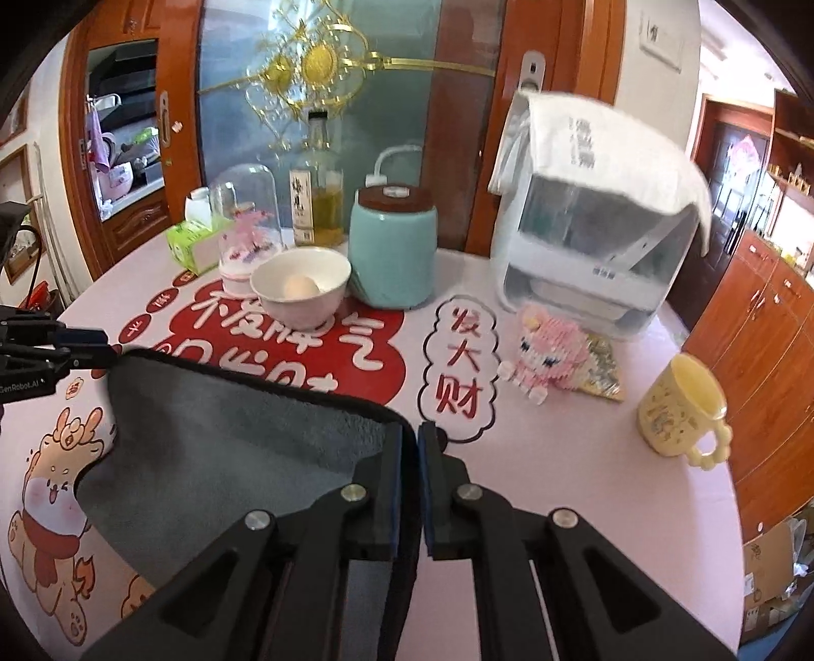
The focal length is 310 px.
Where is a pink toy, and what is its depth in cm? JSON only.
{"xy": [552, 354], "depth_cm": 26.9}
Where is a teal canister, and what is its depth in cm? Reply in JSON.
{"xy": [394, 219], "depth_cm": 30.4}
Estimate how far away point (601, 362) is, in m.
0.34
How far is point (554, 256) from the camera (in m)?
0.32
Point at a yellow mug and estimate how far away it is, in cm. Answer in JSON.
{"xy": [662, 425], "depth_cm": 23.8}
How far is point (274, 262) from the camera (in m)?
0.34
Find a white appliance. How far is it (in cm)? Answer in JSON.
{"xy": [603, 205], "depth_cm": 27.6}
